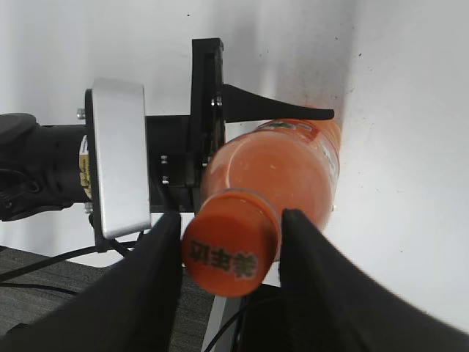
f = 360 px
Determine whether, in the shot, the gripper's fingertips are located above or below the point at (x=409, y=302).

Above

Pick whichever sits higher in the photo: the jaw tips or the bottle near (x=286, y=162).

The bottle near (x=286, y=162)

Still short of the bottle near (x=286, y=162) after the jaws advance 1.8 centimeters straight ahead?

Yep

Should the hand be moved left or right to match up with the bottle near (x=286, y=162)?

right

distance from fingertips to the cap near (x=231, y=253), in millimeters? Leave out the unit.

16

